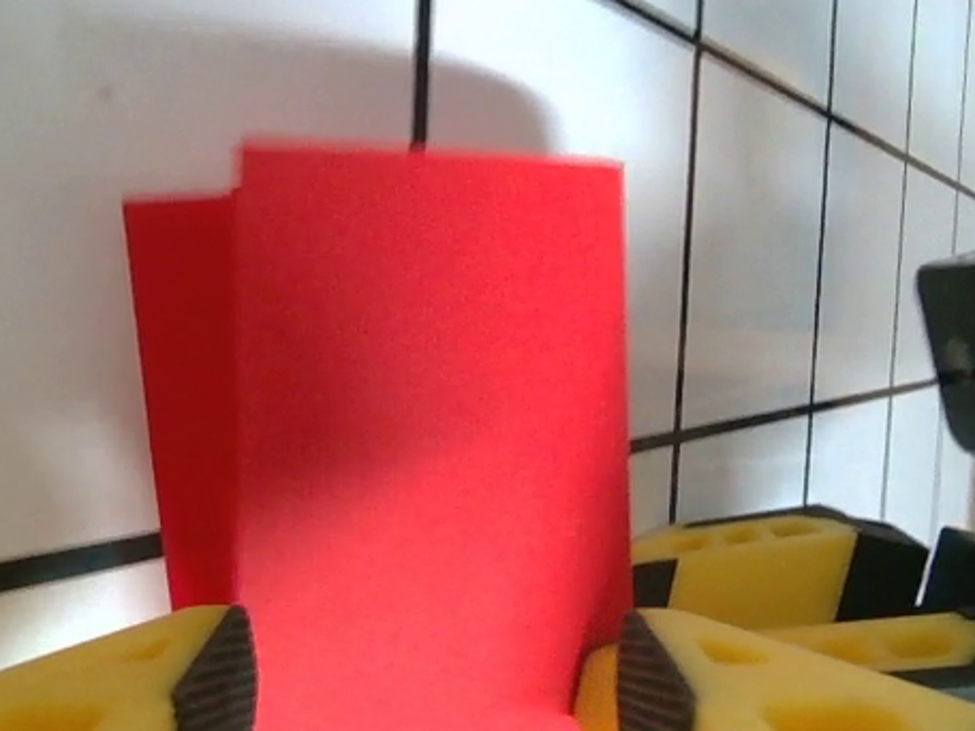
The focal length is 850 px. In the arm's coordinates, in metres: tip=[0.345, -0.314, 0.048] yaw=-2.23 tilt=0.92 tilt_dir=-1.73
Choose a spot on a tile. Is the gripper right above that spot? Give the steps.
Tile: at (505, 22)
Going straight down, the gripper lands at: (302, 596)
Offset right in the picture: about 0.061 m
Offset up in the picture: about 0.088 m
Picture right, in the arm's axes = (cos(yaw), sin(yaw)) = (cos(-2.23), sin(-2.23)) = (-0.612, -0.790)
Picture up, in the arm's axes = (-sin(yaw), cos(yaw)) = (0.790, -0.612)
Move = offset right * picture right + offset up * picture up = 0.061 * (-0.612, -0.790) + 0.088 * (0.790, -0.612) = (0.032, -0.102) m
New position = tip + move = (0.345, -0.314) + (0.032, -0.102) = (0.377, -0.416) m
Distance to move = sqrt(0.032^2 + (-0.102)^2) = 0.107 m
Lined up (within 0.02 m)? 0.107 >= 0.02, so no
